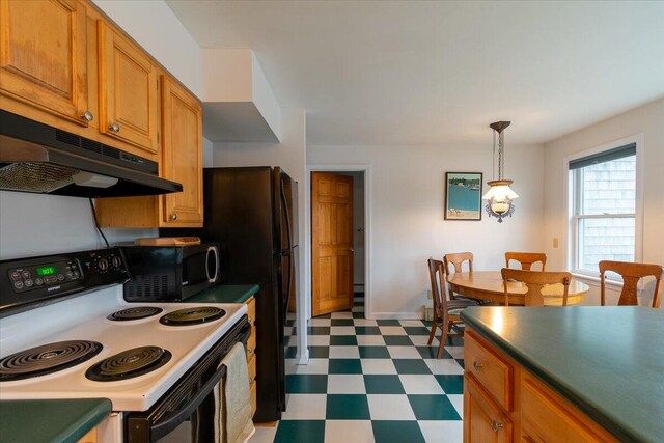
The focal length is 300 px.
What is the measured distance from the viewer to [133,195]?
1396 mm

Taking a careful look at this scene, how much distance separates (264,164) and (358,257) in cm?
364

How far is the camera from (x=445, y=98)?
2492 millimetres

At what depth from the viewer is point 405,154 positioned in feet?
12.9

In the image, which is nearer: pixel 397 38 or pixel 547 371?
pixel 547 371

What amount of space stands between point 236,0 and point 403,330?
3.40 meters

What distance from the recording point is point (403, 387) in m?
2.33

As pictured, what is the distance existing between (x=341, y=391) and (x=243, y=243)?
4.48 ft

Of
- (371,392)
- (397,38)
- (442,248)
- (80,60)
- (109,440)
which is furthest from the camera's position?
(442,248)

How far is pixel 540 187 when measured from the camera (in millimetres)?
3939

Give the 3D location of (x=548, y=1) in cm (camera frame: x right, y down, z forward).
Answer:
(100, -102, 139)

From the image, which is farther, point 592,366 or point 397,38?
point 397,38

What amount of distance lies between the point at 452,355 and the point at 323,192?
2447mm

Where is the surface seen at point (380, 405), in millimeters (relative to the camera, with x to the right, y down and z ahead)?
(338, 1285, 2107)

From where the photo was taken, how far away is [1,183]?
35.9 inches

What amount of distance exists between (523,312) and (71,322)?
1.87 meters

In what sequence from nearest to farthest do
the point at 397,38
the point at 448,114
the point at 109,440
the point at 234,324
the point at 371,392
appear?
the point at 109,440 → the point at 234,324 → the point at 397,38 → the point at 371,392 → the point at 448,114

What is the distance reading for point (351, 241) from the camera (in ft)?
15.1

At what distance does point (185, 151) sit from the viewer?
1652mm

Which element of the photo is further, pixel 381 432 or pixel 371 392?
pixel 371 392

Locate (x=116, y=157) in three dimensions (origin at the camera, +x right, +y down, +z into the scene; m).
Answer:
(-0.78, -0.23, 1.09)

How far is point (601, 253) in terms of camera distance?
3.17 metres

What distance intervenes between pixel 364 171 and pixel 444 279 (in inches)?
69.8
